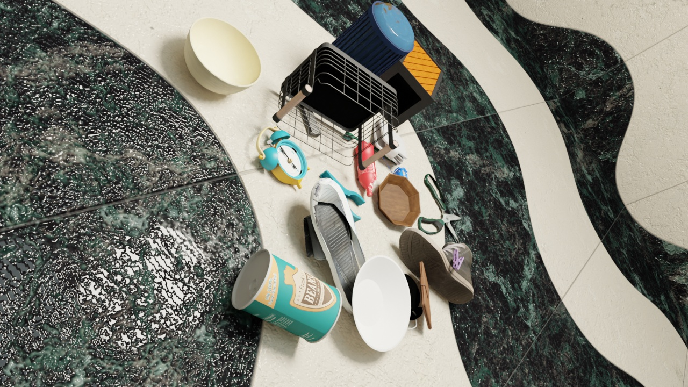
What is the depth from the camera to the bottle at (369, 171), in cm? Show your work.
Edges: (363, 140), (368, 196)
Physical span across the view ≈ 12.8 cm
Span in pixels = √((368 - 363)² + (196 - 140)²) = 56 px
Focal length ≈ 490 px
Depth = focal length · physical span / span in pixels = 490 · 12.8 / 56 = 112.0 cm
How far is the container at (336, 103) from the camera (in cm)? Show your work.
Edges: (290, 74), (396, 146)
Physical span across the view ≈ 26.5 cm
Span in pixels = √((396 - 290)² + (146 - 74)²) = 128 px
Depth = focal length · physical span / span in pixels = 490 · 26.5 / 128 = 101.4 cm
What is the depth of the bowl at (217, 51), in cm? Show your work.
Edges: (184, 56), (258, 56)
Physical span across the view ≈ 14.0 cm
Span in pixels = 258 - 184 = 74 px
Depth = focal length · physical span / span in pixels = 490 · 14.0 / 74 = 92.7 cm
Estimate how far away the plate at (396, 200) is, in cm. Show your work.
Edges: (399, 175), (399, 225)
Physical span across the view ≈ 11.8 cm
Span in pixels = 225 - 175 = 50 px
Depth = focal length · physical span / span in pixels = 490 · 11.8 / 50 = 115.6 cm
